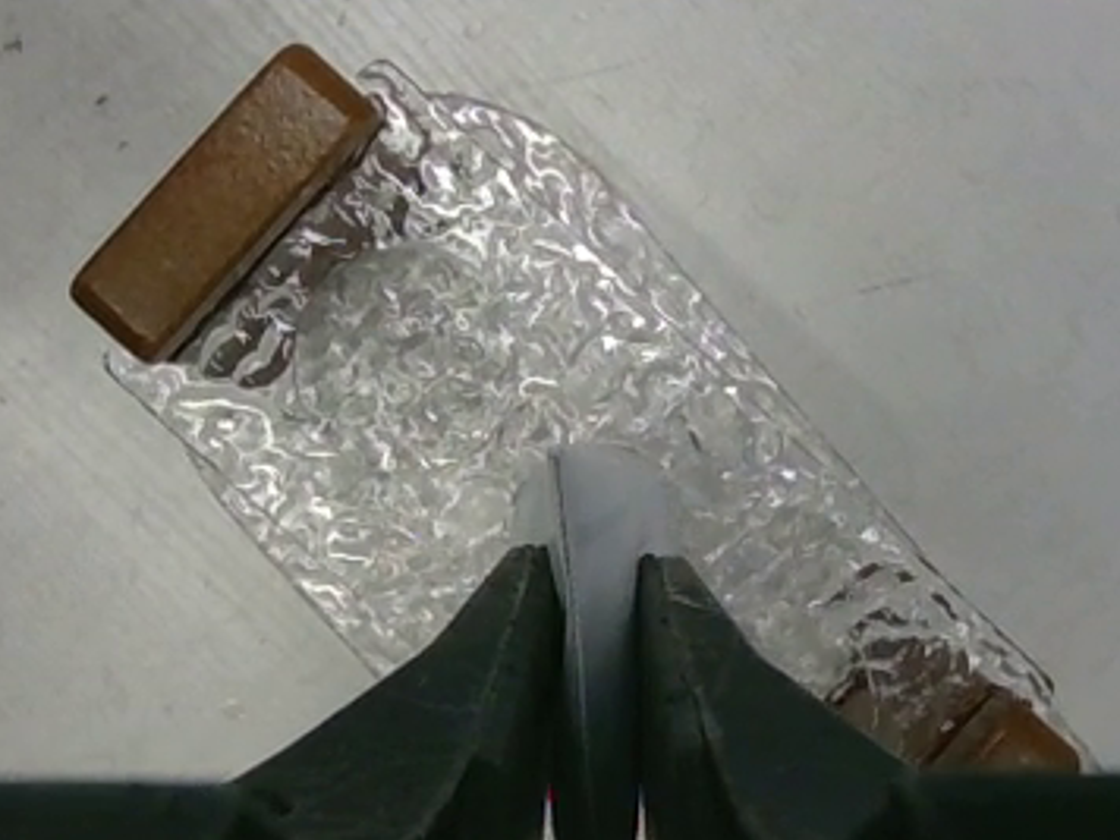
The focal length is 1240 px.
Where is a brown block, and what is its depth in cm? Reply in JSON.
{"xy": [297, 124], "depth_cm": 20.7}
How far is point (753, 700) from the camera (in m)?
0.10
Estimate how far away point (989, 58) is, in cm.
29.6
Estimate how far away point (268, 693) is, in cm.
29.4
